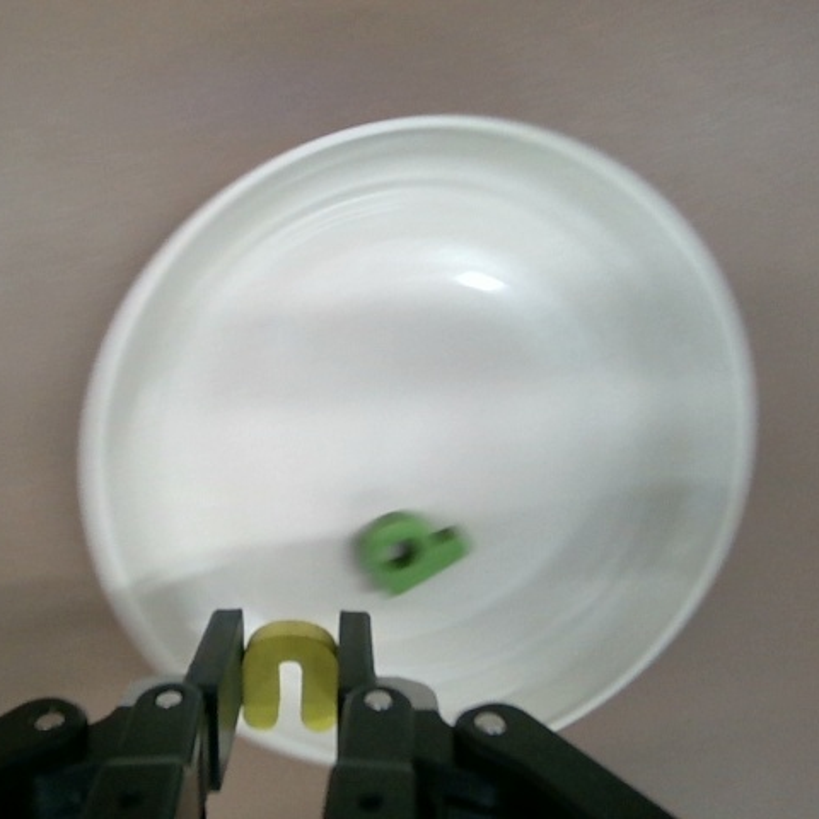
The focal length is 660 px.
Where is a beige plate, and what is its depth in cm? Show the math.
Location: (606, 342)
Opposite edges: (97, 361), (750, 458)
Apparent size = √((750 - 97)² + (458 - 361)²) = 660 px
Physical size ≈ 19.6 cm
Depth = focal length · physical size / apparent size = 660 · 19.6 / 660 = 19.6 cm
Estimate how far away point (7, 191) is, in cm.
18.8
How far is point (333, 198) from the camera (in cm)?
18.6
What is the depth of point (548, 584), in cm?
22.6
